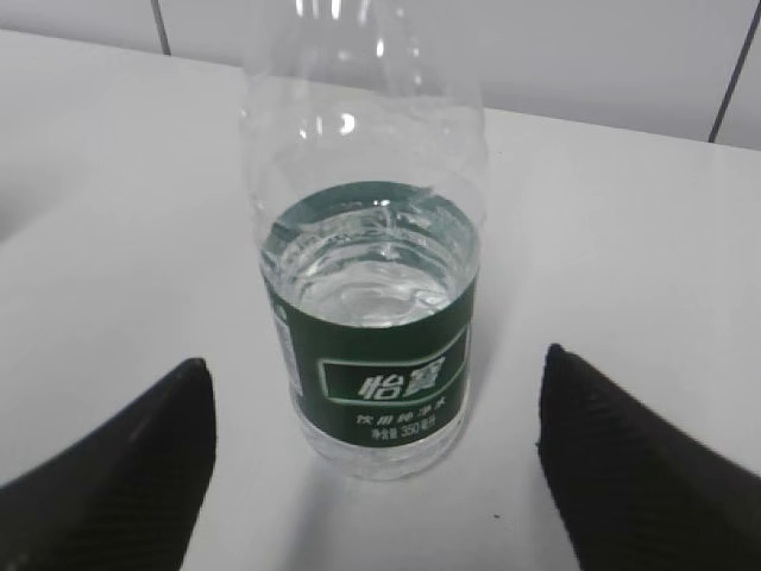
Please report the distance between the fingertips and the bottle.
26.7 cm.
